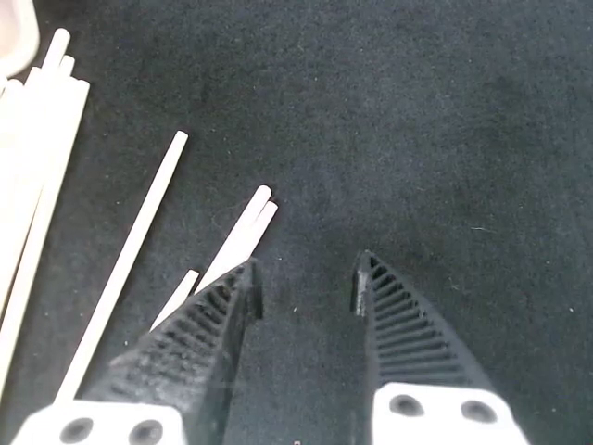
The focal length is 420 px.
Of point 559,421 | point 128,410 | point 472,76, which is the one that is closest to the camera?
point 128,410

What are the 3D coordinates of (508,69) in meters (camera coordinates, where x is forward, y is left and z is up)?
(0.178, -0.091, 0.062)

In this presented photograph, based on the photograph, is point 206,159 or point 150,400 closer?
point 150,400

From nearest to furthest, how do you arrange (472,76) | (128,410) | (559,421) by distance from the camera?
(128,410) → (559,421) → (472,76)

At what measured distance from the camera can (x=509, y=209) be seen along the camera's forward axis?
166 millimetres

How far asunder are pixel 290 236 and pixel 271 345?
0.137 feet

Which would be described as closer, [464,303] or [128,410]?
[128,410]

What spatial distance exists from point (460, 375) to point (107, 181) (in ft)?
0.48

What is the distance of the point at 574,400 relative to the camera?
15.2 cm

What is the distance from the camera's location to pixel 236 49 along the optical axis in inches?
7.19

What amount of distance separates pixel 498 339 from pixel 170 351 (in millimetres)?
123

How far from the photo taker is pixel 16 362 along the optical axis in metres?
0.16

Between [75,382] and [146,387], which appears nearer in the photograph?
[146,387]

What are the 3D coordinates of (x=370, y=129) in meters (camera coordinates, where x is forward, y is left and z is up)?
(0.174, -0.033, 0.036)

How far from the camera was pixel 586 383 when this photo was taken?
153 mm

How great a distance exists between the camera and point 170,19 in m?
0.19

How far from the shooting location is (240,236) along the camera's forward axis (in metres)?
0.17

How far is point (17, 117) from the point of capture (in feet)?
0.57

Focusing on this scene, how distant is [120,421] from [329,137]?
0.426 ft

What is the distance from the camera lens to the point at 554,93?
0.17 metres

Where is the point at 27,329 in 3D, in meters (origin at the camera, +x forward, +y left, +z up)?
(0.162, 0.101, -0.043)

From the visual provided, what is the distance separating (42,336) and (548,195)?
204mm

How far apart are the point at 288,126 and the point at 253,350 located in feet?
0.30
